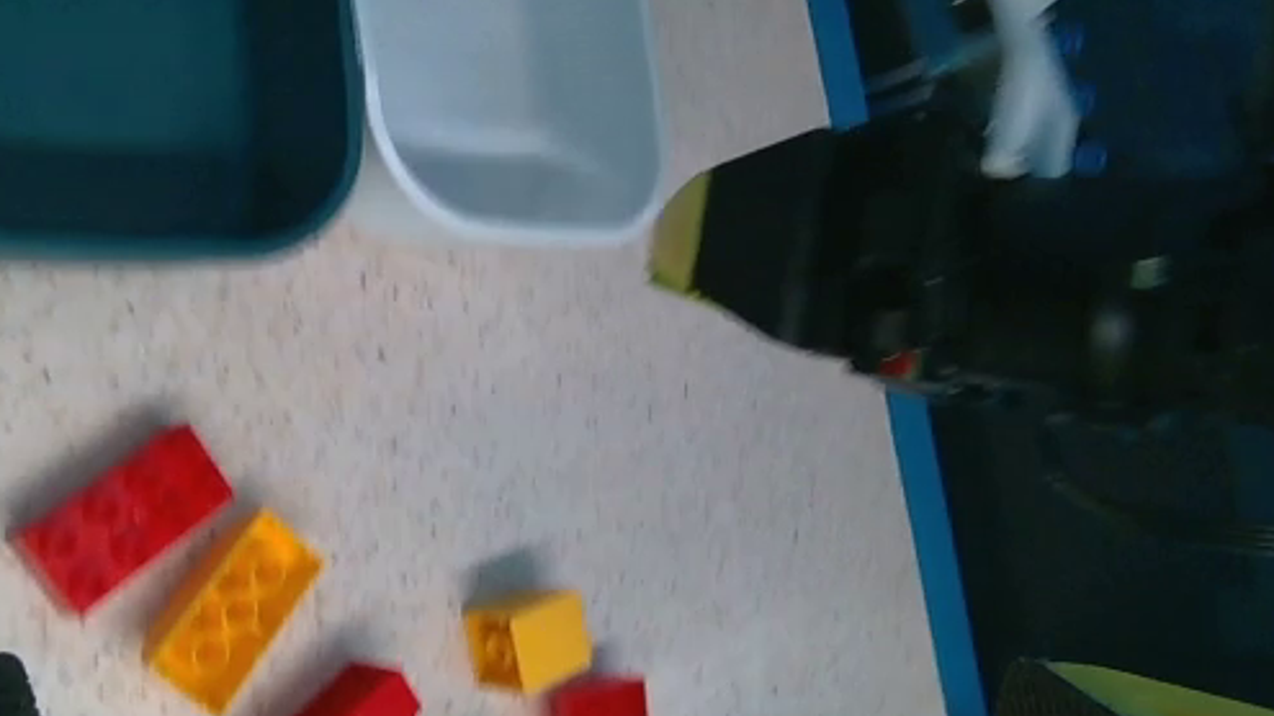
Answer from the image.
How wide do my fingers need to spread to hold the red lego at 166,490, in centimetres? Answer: 3.0
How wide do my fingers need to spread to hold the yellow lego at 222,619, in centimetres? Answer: 3.5
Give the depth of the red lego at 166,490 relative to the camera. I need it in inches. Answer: 12.8
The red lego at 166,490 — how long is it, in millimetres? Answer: 62
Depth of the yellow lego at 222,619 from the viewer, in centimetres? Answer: 32.9
